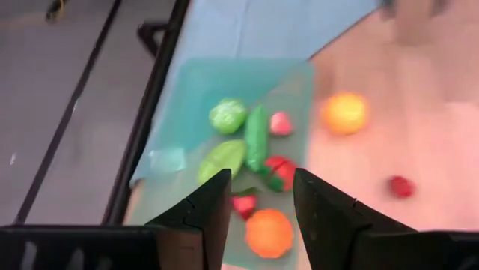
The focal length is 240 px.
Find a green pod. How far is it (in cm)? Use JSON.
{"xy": [257, 133], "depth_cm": 32.4}
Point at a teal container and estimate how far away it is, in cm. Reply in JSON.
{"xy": [272, 82], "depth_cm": 36.5}
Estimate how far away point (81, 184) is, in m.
1.377
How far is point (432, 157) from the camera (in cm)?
29.9
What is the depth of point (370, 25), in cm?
40.1
